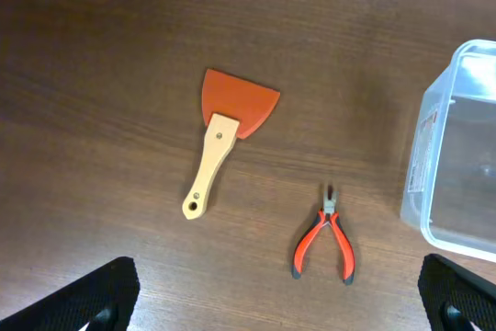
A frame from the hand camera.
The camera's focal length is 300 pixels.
Measured at the fingertips, my distance to the container at x=489, y=194 is 344mm.
Along the tool axis, the wooden handle at x=221, y=130 sits beyond the tool tip by 269mm.
Measured sideways from the fingers, the position of the wooden handle at x=221, y=130 is 71mm to the left.
